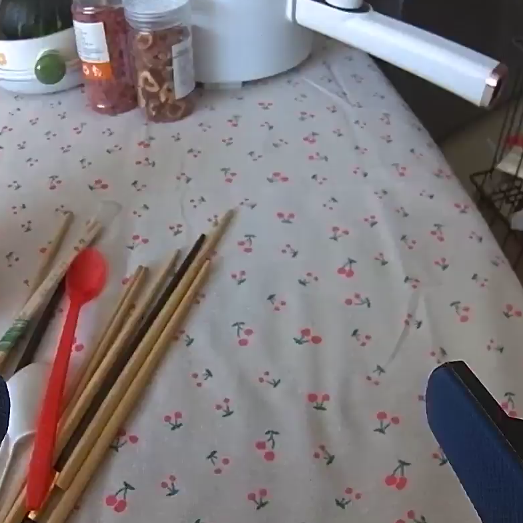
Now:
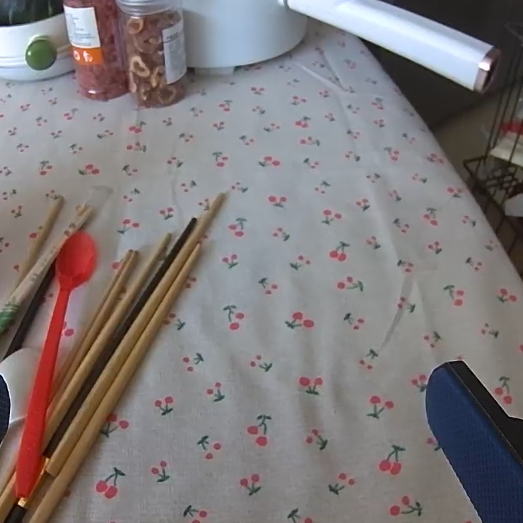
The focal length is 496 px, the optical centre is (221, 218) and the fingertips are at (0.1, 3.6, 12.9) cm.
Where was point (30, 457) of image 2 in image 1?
[40, 471]
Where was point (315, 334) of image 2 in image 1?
[322, 350]
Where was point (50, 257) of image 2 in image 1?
[60, 273]
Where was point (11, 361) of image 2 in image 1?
[20, 376]
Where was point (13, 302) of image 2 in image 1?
[23, 317]
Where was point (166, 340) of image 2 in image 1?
[175, 356]
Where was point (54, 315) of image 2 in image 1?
[64, 331]
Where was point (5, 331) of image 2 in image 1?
[15, 346]
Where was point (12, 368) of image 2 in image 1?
[22, 383]
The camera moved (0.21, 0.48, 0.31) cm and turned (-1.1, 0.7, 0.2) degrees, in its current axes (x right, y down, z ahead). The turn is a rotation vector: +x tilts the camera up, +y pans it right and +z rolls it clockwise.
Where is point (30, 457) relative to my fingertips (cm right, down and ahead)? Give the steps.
Match in image 1: (40, 471)
Lens distortion: too large to triangulate
Estimated depth ≈ 22.7 cm
Right of the camera ≈ -10.2 cm
Down from the camera ≈ 12.7 cm
Offset = (right, down, depth) − fingertips = (-10.2, 12.7, 22.7) − (0.1, 3.6, 12.9) = (-10.3, 9.1, 9.8) cm
Would closing now pinch that exact spot? no
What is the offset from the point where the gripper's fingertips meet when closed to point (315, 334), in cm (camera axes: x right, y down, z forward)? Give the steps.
Match in image 1: (322, 350)
Lens distortion: small
Corrected for the turn = (322, 350) rotated by (1.1, -0.7, -0.2) degrees = (316, 339)
Disparity in y = 339 − 334 = 5 px, too small to triangulate
Estimated depth ≈ 29.7 cm
Right of the camera ≈ 5.8 cm
Down from the camera ≈ 7.2 cm
Offset = (right, down, depth) − fingertips = (5.8, 7.2, 29.7) − (0.1, 3.6, 12.9) = (5.7, 3.6, 16.8) cm
Would closing now pinch that exact spot? no
